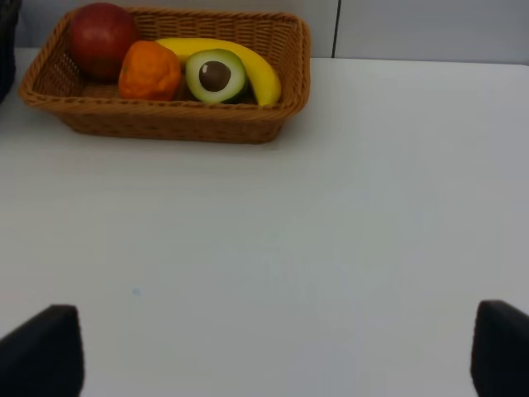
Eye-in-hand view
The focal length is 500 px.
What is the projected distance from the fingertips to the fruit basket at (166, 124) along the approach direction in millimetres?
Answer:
413 millimeters
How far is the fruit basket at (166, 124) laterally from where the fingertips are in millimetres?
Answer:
Left 104 millimeters
